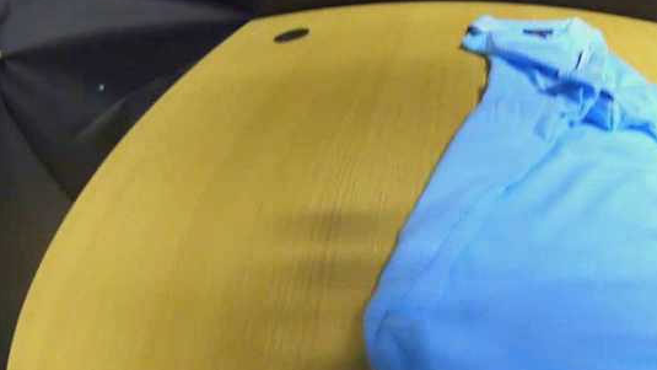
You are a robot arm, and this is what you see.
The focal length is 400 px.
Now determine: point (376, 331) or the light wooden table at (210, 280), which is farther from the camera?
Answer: The light wooden table at (210, 280), it's more distant.
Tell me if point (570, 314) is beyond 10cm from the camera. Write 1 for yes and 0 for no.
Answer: 1
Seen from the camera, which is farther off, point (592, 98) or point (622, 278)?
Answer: Point (592, 98) sits farther back.
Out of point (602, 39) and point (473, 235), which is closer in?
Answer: Point (473, 235), it seems.
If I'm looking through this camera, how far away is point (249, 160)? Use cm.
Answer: It's roughly 32.8cm from the lens.
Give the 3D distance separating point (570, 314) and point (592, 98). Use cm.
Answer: Best guess: 21.4cm.
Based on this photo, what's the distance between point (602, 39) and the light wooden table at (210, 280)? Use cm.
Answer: roughly 53.1cm
